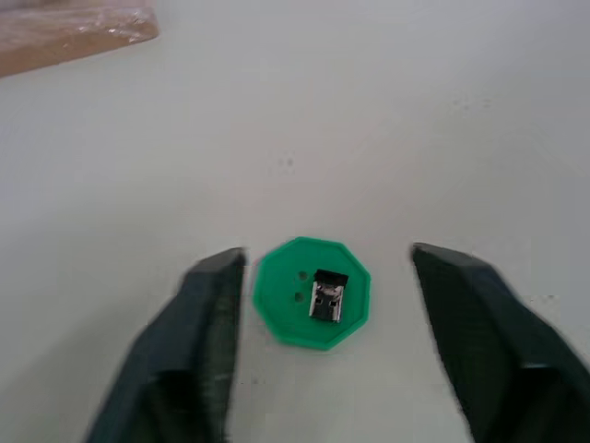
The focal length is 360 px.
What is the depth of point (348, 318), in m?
0.139
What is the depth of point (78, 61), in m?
0.253
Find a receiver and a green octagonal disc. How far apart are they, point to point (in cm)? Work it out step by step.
Receiver: pixel (325, 297), depth ~ 14.2 cm
Green octagonal disc: pixel (286, 301), depth ~ 14.4 cm
Offset in the image plane ~ 1.6 cm
Depth offset = 14.4 - 14.2 = 0.2 cm
Total distance = sqrt(offset in the image plane**2 + depth offset**2) = sqrt(1.6**2 + 0.2**2) = 1.6 cm
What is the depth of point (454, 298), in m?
0.076
